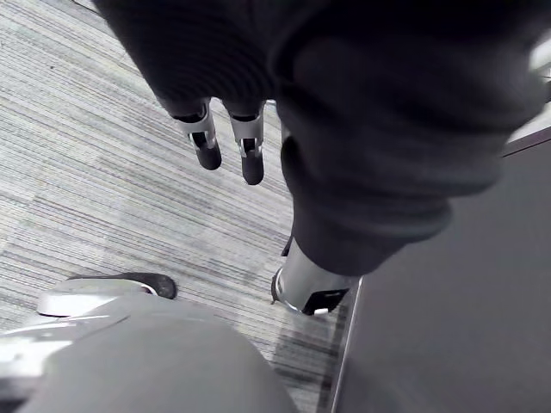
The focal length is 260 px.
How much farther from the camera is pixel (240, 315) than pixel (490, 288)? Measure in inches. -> Close to 12.7 inches.
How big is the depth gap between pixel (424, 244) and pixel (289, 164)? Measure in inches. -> Pixel (424, 244) sits 11.1 inches further back.
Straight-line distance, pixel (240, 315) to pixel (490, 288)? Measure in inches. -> Around 18.4 inches.
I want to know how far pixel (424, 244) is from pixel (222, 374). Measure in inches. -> I'd say 12.8 inches.
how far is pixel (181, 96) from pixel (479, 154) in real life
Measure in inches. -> My estimate is 3.3 inches.
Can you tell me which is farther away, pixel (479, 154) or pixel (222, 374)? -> Pixel (222, 374) is the more distant one.
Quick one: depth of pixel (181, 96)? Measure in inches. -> Looks like 3.4 inches.
